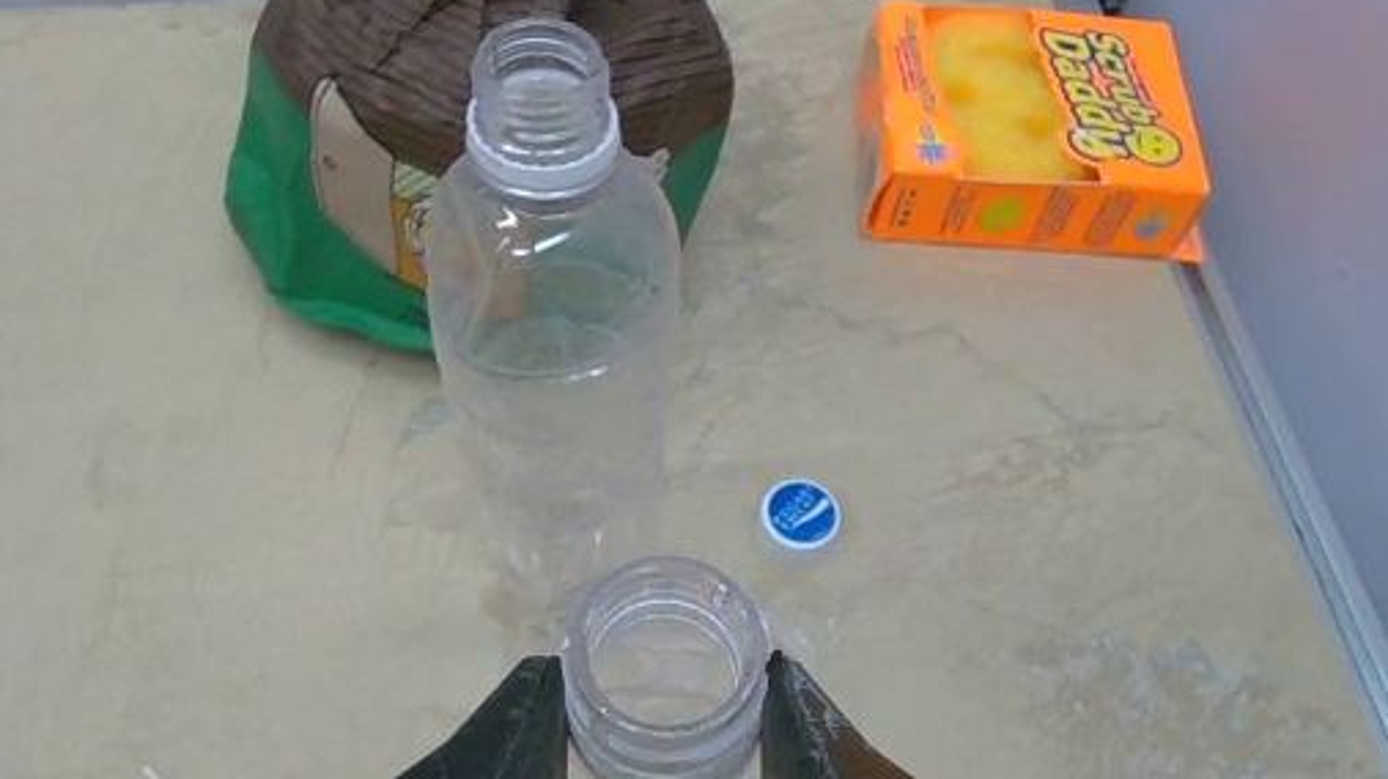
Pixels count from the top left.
1. Suppose one were moved onto the camera's line of sight to the other, both keeping their distances. Which of the blue cap at [802, 511] or the bottle at [552, 229] would do the blocking?
The bottle
2. Assuming they are the same real size, which would fill less of this camera's frame, the blue cap at [802, 511] or the bottle at [552, 229]?
The blue cap
3. If you widened the canvas to add room next to the blue cap at [802, 511] on the side away from the bottle at [552, 229], which edge would you extend, left or right?
Right
4. If you traced a finger across the picture starting from its right side, would it hit the blue cap at [802, 511] after the bottle at [552, 229]?
No
